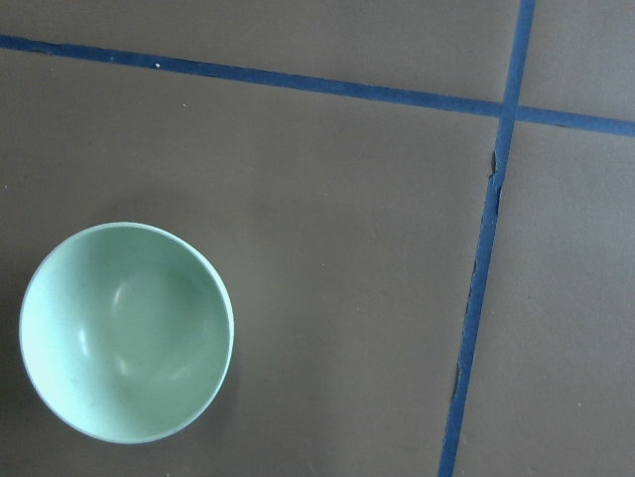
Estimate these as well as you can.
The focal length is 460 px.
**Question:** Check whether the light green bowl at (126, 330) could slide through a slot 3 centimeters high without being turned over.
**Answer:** No

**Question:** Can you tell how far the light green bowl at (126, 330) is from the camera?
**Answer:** Around 32.5 centimeters

